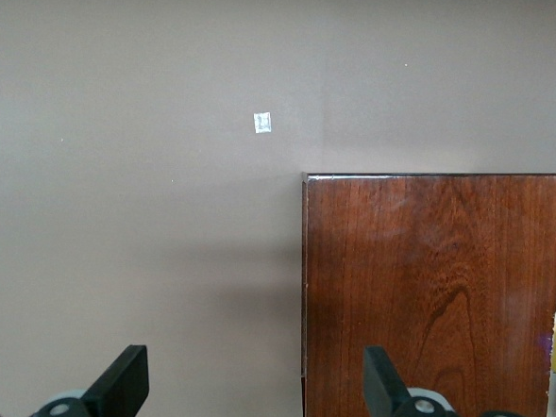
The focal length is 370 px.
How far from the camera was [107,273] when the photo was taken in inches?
23.21

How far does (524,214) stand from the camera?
35.5cm

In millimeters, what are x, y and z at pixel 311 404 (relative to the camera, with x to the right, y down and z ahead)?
(35, 208, 380)

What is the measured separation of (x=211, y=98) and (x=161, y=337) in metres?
0.392

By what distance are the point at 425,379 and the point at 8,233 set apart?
0.642m

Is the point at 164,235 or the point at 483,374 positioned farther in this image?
the point at 164,235

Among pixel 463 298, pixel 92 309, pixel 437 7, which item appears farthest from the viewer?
pixel 92 309

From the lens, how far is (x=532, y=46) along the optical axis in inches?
21.21

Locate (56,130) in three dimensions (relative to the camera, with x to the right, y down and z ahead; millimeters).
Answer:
(-344, -121, 569)

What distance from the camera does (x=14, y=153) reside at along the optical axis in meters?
0.574

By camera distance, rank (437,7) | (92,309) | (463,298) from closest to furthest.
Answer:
(463,298) → (437,7) → (92,309)

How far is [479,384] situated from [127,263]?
20.08 inches

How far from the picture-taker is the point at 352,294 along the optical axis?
1.207ft

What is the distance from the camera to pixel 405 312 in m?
0.368

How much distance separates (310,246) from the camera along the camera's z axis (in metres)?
0.364

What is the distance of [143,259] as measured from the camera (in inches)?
23.07

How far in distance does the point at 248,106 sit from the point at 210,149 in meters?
0.087

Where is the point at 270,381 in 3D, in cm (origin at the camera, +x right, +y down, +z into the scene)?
(-1.3, 28.9, 60.0)

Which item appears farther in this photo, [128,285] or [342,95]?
[128,285]

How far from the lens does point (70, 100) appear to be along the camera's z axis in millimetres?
563

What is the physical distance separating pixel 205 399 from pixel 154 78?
526 millimetres

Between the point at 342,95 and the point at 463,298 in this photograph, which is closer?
the point at 463,298

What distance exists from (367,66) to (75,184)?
48.6 centimetres
